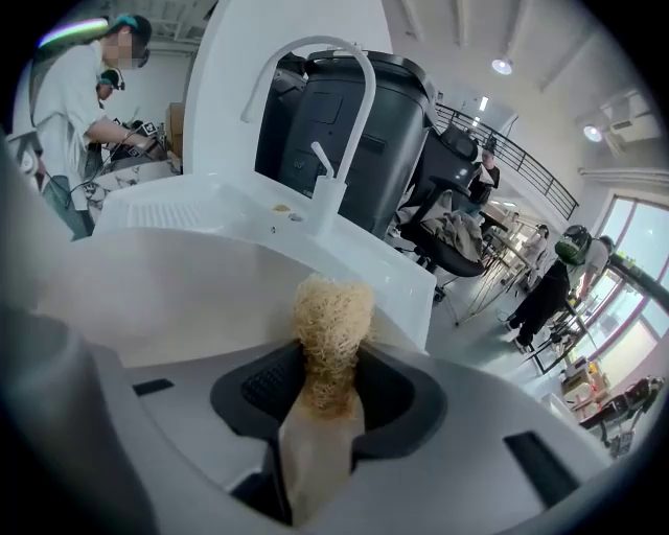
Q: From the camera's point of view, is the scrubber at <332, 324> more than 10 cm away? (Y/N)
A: N
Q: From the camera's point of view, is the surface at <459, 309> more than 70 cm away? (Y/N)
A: Y
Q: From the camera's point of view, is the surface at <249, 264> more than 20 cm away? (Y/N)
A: N
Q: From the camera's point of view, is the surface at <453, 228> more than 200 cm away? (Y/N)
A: N
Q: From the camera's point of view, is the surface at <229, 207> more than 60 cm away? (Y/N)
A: N
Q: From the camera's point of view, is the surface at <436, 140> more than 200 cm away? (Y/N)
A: N
